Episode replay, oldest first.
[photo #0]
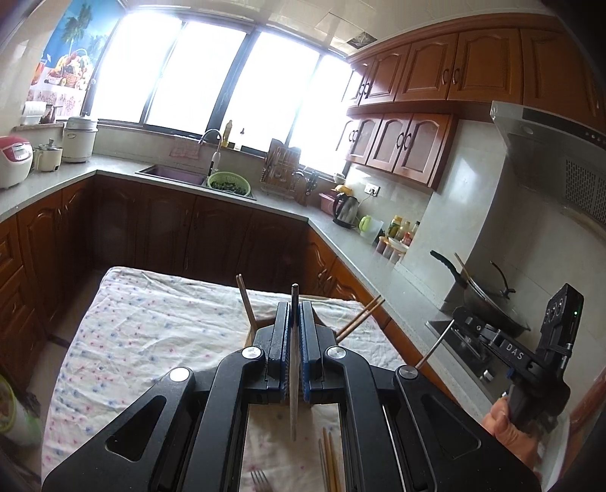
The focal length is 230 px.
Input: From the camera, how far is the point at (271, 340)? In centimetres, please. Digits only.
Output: 9.0
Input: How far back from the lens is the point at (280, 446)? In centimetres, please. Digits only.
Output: 26.6
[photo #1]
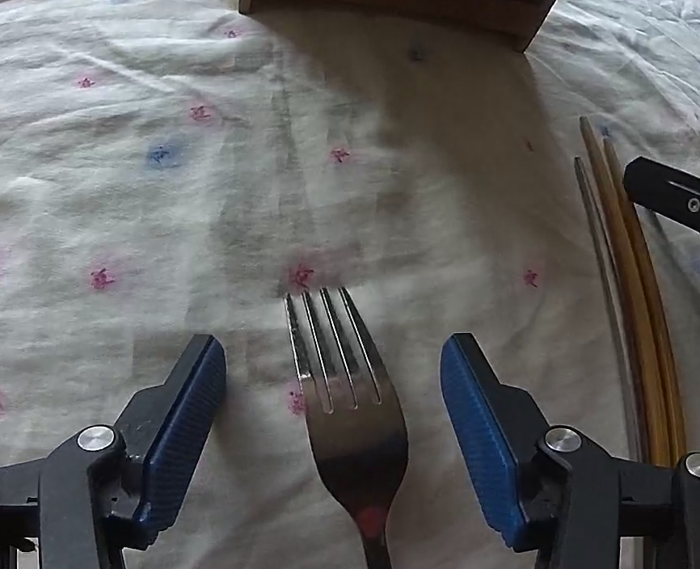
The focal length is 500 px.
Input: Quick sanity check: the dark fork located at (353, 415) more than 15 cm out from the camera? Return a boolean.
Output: False
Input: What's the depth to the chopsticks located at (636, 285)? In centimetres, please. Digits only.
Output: 16.6
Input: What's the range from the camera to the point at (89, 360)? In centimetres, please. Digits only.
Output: 11.7
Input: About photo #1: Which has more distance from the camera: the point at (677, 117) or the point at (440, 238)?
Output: point at (677, 117)
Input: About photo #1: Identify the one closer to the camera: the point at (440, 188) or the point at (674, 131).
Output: point at (440, 188)
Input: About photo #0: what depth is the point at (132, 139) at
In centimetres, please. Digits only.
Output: 141.7
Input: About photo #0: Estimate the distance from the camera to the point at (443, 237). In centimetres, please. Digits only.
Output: 90.2
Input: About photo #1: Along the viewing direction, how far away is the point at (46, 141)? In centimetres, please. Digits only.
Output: 13.7
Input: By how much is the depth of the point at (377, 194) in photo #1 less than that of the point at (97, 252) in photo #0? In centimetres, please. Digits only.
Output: 102.0
